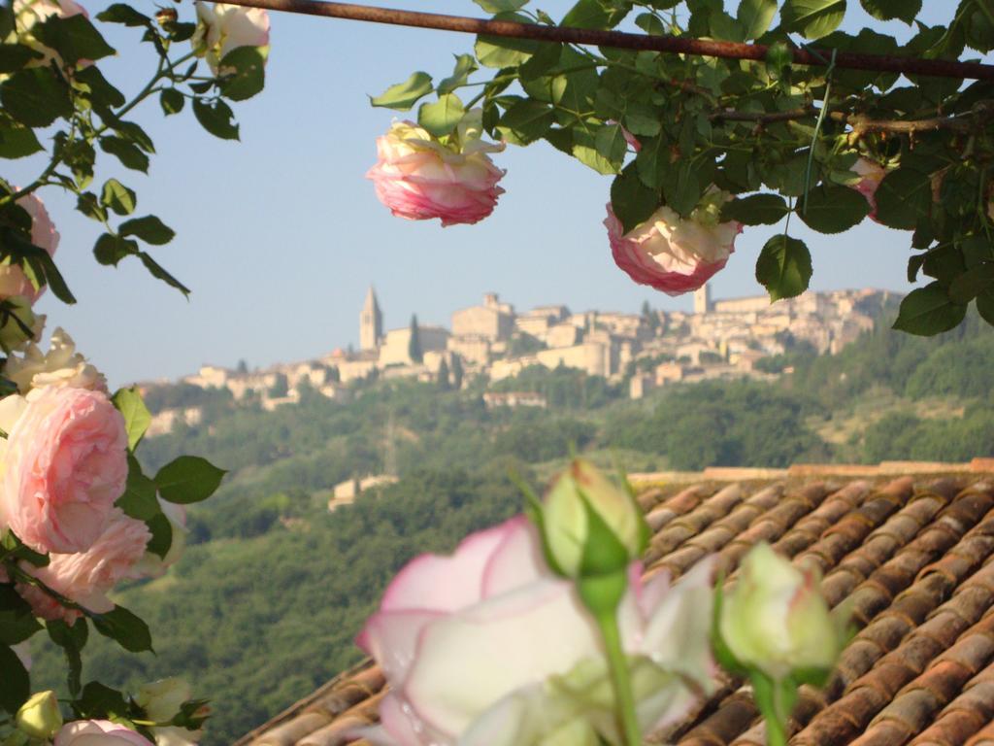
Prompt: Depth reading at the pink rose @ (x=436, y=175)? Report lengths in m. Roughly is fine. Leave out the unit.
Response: 1.2

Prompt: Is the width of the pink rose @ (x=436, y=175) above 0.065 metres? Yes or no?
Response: yes

